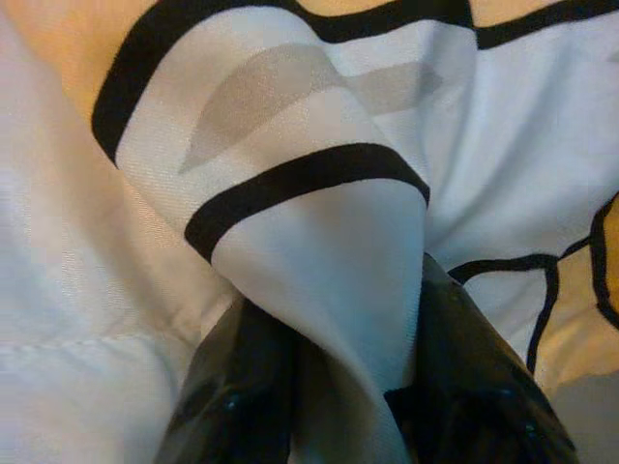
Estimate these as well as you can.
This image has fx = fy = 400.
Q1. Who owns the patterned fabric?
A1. The photo can't tell us that.

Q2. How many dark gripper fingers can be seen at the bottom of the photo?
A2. Two

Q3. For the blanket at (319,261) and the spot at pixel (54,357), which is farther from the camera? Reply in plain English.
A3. The spot at pixel (54,357) is more distant.

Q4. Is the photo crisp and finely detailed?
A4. No, it looks somewhat soft and grainy.

